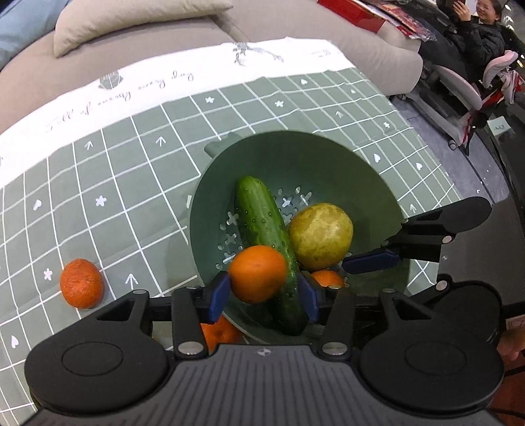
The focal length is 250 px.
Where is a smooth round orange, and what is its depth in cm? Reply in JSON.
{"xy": [258, 273], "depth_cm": 14.5}
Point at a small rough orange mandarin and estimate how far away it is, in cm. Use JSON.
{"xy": [82, 283], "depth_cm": 16.6}
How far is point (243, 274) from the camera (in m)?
0.146
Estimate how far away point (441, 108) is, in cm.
130.8
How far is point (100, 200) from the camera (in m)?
0.235
